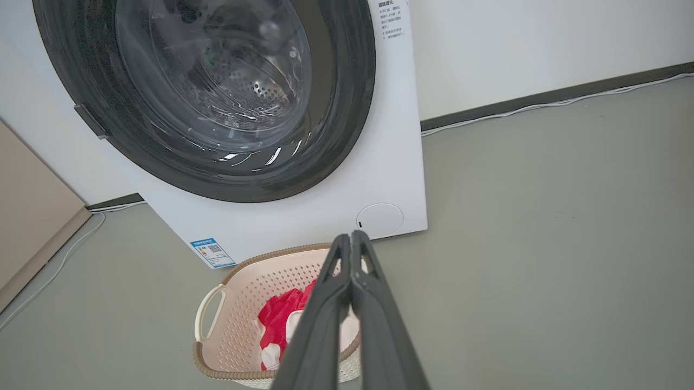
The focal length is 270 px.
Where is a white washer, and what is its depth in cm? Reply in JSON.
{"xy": [244, 96], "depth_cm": 52.7}
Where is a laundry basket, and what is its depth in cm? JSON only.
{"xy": [278, 271], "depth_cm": 61.3}
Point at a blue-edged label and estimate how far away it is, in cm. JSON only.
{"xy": [208, 248], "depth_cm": 75.2}
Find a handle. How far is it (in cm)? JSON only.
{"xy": [215, 290], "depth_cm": 54.7}
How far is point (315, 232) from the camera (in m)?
0.719
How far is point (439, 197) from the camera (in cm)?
79.6
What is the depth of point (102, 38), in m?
0.414
